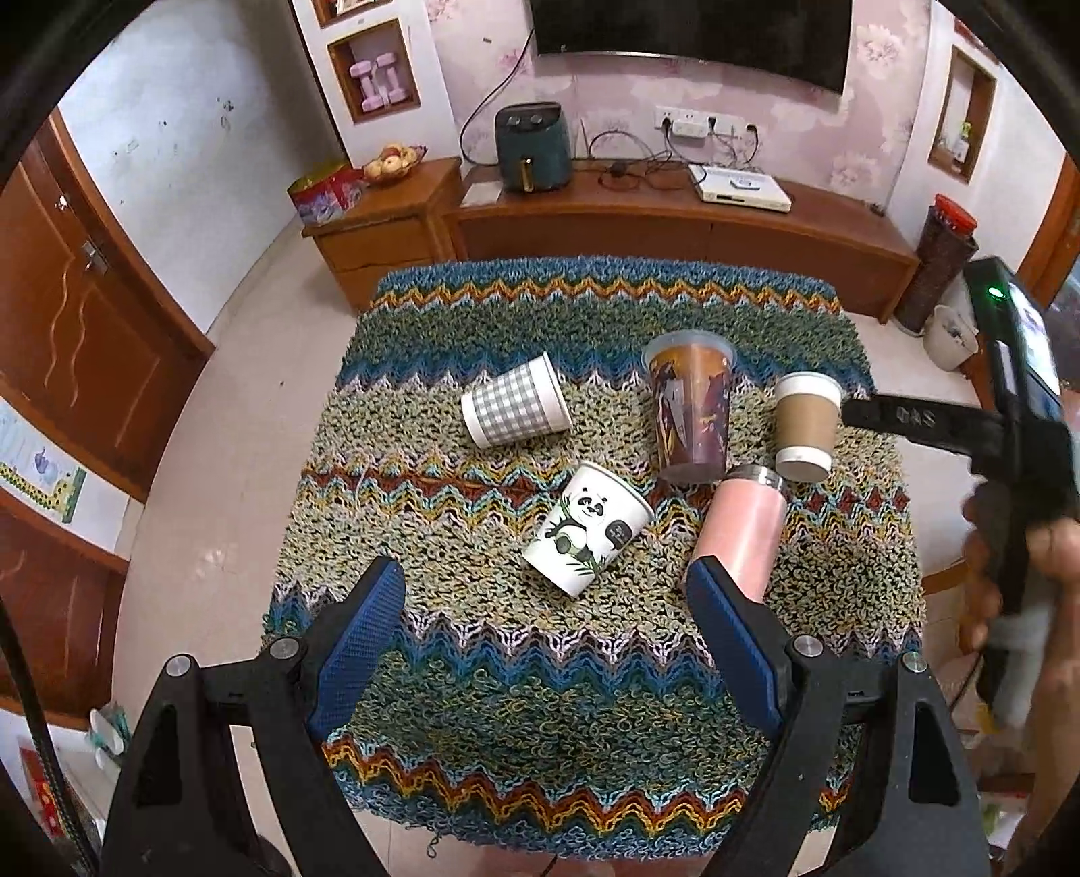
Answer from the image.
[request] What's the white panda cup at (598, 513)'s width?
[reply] The white panda cup at (598, 513) is roughly 5.7 cm across.
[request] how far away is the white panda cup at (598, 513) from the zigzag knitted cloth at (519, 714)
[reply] From the zigzag knitted cloth at (519, 714) to the white panda cup at (598, 513) it is 17.3 cm.
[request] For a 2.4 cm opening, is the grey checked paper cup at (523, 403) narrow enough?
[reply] no
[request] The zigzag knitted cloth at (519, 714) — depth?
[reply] The range from the camera to the zigzag knitted cloth at (519, 714) is 27.9 cm.
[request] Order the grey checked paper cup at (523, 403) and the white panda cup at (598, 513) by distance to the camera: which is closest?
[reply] Between the grey checked paper cup at (523, 403) and the white panda cup at (598, 513), the one closer to the camera is the white panda cup.
